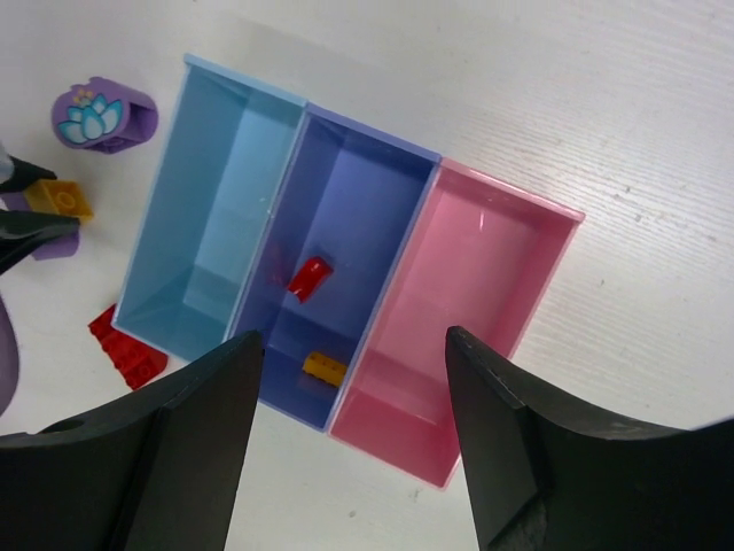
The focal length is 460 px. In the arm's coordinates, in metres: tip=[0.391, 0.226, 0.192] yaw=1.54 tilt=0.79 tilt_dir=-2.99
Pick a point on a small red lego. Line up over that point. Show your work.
Small red lego: at (314, 270)
Where the gripper would land: (402, 289)
Offset right in the picture ~ -0.060 m
Offset up in the picture ~ 0.010 m
Picture right, in the arm's axes = (cos(yaw), sin(yaw)) = (cos(1.54), sin(1.54)) = (0.031, 1.000)
Picture up, in the arm's axes = (-sin(yaw), cos(yaw)) = (-1.000, 0.031)
Move = offset right * picture right + offset up * picture up = -0.060 * (0.031, 1.000) + 0.010 * (-1.000, 0.031) = (-0.012, -0.060) m
New position = tip + move = (0.391, 0.226) + (-0.012, -0.060) = (0.379, 0.166) m
Distance to move = sqrt((-0.012)**2 + (-0.060)**2) = 0.061 m
Lined up to begin with (within 0.02 m)? 0.061 >= 0.02, so no
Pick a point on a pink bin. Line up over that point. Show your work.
Pink bin: at (487, 243)
Where the gripper would land: (402, 289)
Offset right in the picture ~ 0.052 m
Offset up in the picture ~ 0.027 m
Picture right, in the arm's axes = (cos(yaw), sin(yaw)) = (cos(1.54), sin(1.54)) = (0.031, 1.000)
Picture up, in the arm's axes = (-sin(yaw), cos(yaw)) = (-1.000, 0.031)
Move = offset right * picture right + offset up * picture up = 0.052 * (0.031, 1.000) + 0.027 * (-1.000, 0.031) = (-0.025, 0.053) m
New position = tip + move = (0.391, 0.226) + (-0.025, 0.053) = (0.366, 0.279) m
Distance to move = sqrt((-0.025)**2 + 0.053**2) = 0.059 m
Lined up to begin with (within 0.02 m)? 0.059 >= 0.02, so no
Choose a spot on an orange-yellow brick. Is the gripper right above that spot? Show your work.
Orange-yellow brick: at (319, 366)
Where the gripper would land: (402, 289)
Offset right in the picture ~ -0.059 m
Offset up in the picture ~ -0.056 m
Picture right, in the arm's axes = (cos(yaw), sin(yaw)) = (cos(1.54), sin(1.54)) = (0.031, 1.000)
Picture up, in the arm's axes = (-sin(yaw), cos(yaw)) = (-1.000, 0.031)
Move = offset right * picture right + offset up * picture up = -0.059 * (0.031, 1.000) + (-0.056) * (-1.000, 0.031) = (0.054, -0.061) m
New position = tip + move = (0.391, 0.226) + (0.054, -0.061) = (0.445, 0.165) m
Distance to move = sqrt(0.054**2 + (-0.061)**2) = 0.081 m
Lined up (within 0.02 m)? 0.081 >= 0.02, so no
